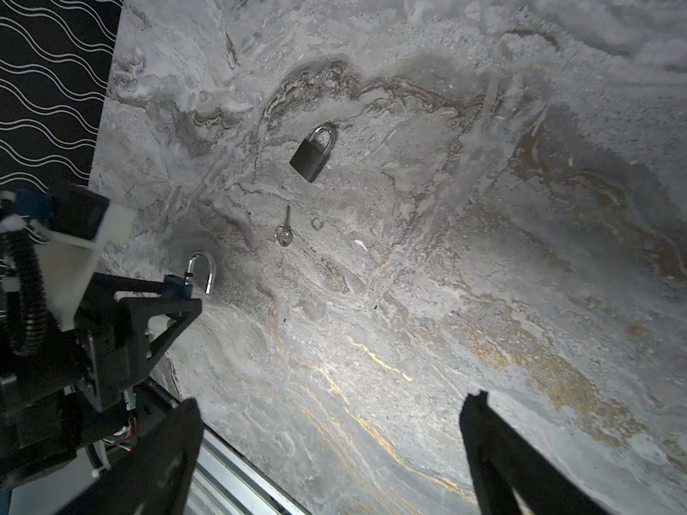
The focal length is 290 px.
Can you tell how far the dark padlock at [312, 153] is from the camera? Around 27.5 cm.
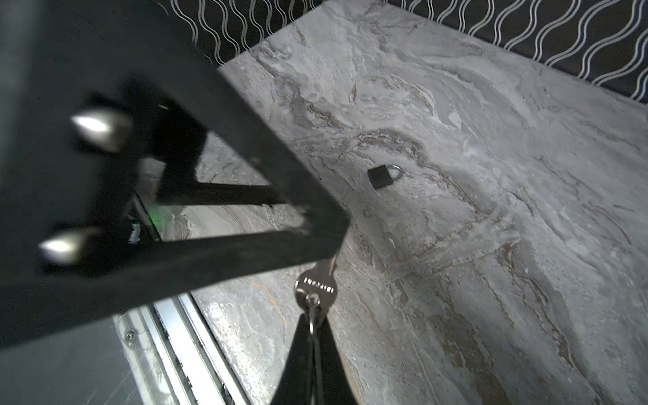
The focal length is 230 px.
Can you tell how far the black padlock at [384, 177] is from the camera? Around 34.4 cm.
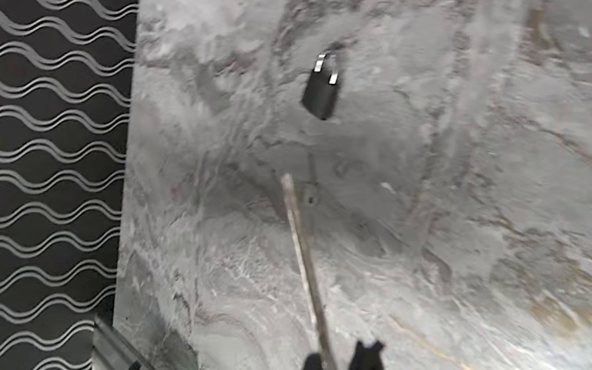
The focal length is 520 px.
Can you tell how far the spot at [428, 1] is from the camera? Around 32.4 cm.
